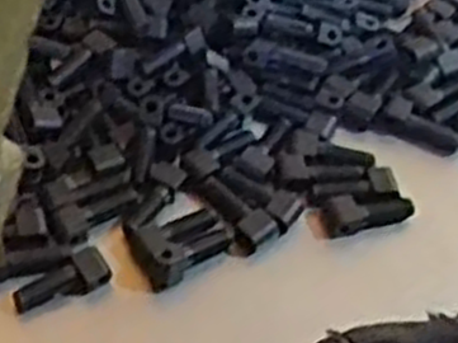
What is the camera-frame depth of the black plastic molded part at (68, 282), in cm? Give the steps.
Opposite edges: (14, 307), (105, 260)
Real span across the view ≈ 3.8 cm
Span in pixels = √((105 - 14)² + (307 - 260)²) = 102 px
Focal length ≈ 1000 px
Depth = focal length × real span / span in pixels = 1000 × 3.8 / 102 = 37.3 cm
